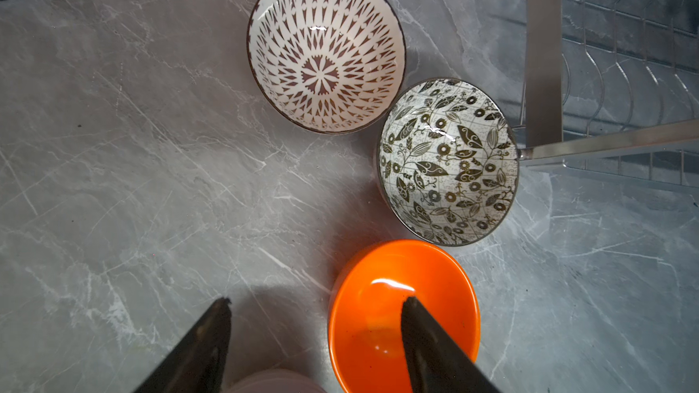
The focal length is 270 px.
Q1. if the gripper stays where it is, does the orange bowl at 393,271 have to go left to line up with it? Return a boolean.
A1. true

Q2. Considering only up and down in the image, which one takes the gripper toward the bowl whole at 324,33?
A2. up

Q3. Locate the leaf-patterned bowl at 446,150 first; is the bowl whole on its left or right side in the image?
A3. left

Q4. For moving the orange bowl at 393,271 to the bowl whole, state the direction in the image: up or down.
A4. up

